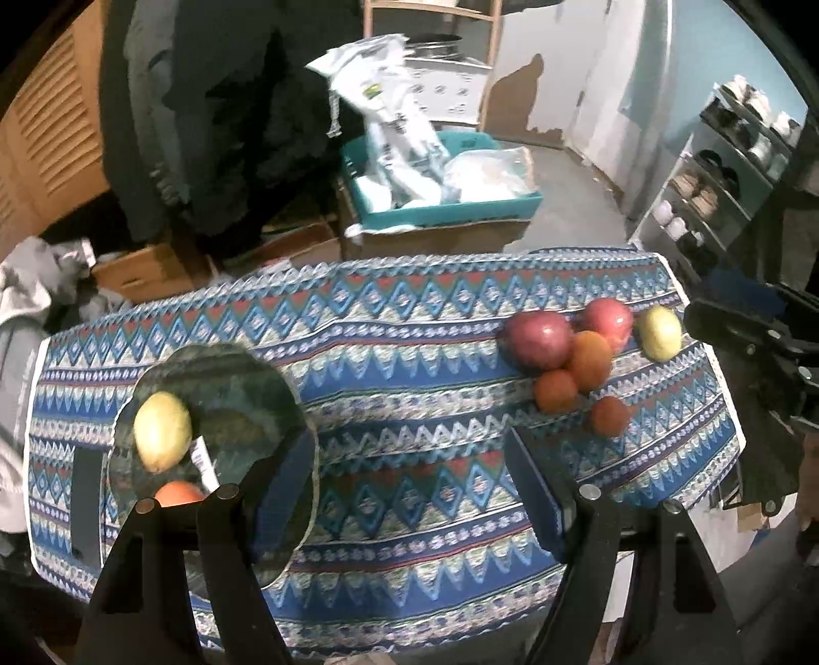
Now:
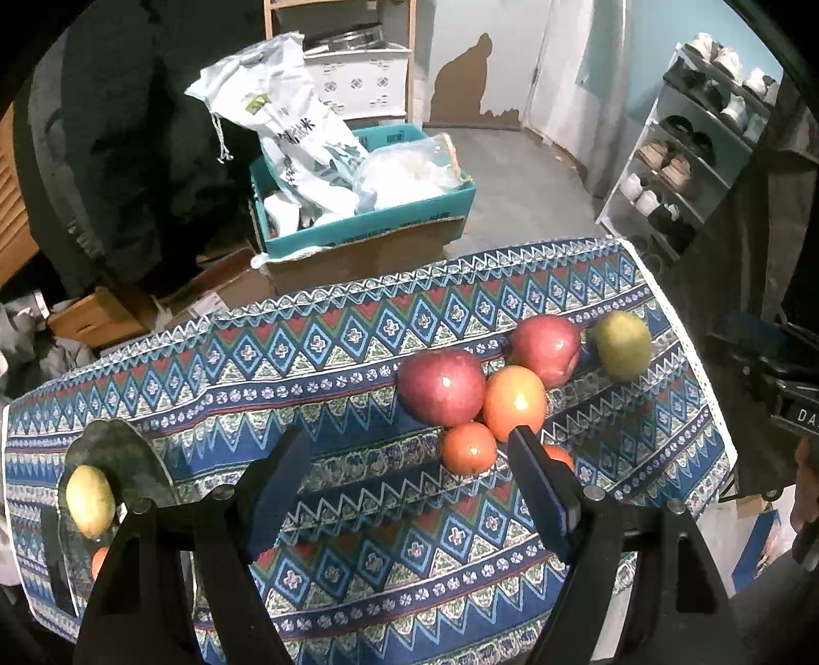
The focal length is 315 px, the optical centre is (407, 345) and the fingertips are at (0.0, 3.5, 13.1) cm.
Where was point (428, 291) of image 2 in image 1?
[520, 270]
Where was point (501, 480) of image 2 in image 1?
[575, 423]
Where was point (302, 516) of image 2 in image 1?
[420, 439]
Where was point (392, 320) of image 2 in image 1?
[493, 288]
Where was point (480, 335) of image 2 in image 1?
[555, 311]
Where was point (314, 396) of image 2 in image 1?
[431, 339]
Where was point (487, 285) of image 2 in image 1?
[561, 273]
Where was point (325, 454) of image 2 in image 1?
[444, 387]
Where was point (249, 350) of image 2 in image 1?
[374, 295]
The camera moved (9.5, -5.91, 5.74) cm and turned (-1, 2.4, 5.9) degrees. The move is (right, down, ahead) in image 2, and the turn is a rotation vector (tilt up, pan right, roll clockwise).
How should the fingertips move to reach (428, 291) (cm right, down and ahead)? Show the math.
Same point in image 1: (520, 270)
Lens distortion: too large to triangulate
Depth ≈ 31.5 cm
Right of the camera = (x - centre x) * depth / focal length = (428 - 407) * 31.5 / 315 = 2.1 cm
Down from the camera = (y - centre y) * depth / focal length = (291 - 345) * 31.5 / 315 = -5.4 cm
From the fingertips = (right, down, depth) - fingertips = (2.1, -5.4, 31.5) - (0.0, 3.5, 13.1) = (2.1, -8.9, 18.4) cm
Between the fingers? no
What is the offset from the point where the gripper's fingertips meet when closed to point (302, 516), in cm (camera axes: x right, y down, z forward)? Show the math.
Same point in image 1: (420, 439)
Lens distortion: too large to triangulate
Depth ≈ 21.6 cm
Right of the camera ≈ -8.4 cm
Down from the camera ≈ 13.8 cm
From the fingertips = (right, down, depth) - fingertips = (-8.4, 13.8, 21.6) - (0.0, 3.5, 13.1) = (-8.4, 10.3, 8.5) cm
Between the fingers? no
